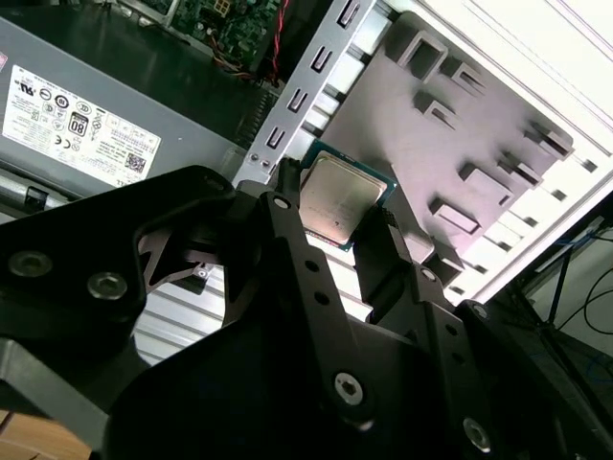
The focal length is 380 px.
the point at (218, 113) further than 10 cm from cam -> Yes
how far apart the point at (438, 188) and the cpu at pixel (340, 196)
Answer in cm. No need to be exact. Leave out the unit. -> 28
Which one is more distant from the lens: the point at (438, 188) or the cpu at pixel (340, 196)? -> point at (438, 188)
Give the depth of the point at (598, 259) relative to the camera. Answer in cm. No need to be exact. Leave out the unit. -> 134
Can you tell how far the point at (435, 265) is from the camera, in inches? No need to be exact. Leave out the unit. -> 17
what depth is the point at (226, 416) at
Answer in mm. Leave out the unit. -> 58
